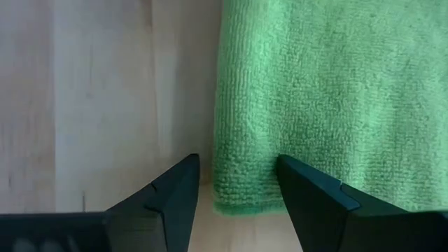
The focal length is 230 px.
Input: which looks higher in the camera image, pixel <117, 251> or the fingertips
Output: The fingertips
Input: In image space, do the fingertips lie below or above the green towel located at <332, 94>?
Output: Below
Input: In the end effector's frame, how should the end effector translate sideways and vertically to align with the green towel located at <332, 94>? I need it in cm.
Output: Right: 4 centimeters, up: 3 centimeters
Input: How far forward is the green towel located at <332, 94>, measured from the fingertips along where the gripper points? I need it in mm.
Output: 15 millimeters
